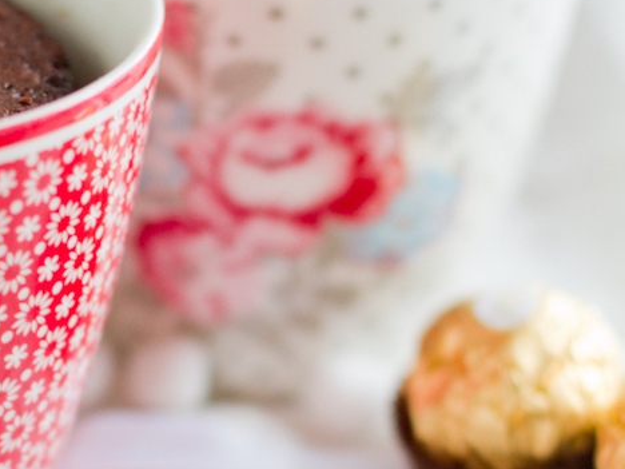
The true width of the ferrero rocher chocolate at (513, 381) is 3.0 cm.
